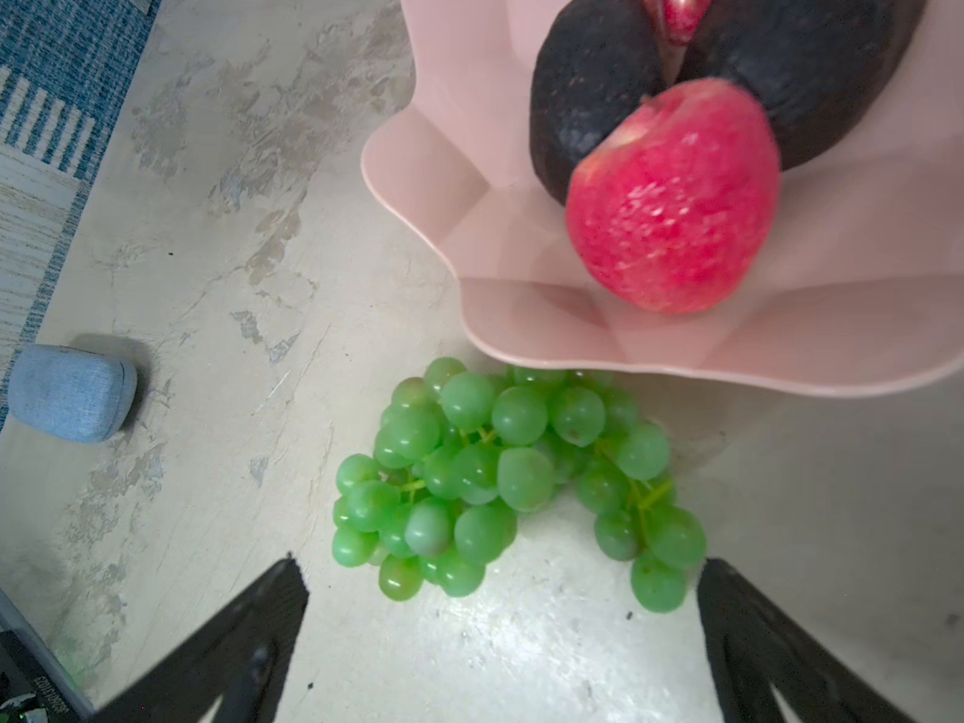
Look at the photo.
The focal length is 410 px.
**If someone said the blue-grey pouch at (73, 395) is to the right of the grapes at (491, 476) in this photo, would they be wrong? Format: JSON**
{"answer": "yes"}

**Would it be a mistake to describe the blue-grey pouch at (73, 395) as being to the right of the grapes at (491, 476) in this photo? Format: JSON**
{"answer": "yes"}

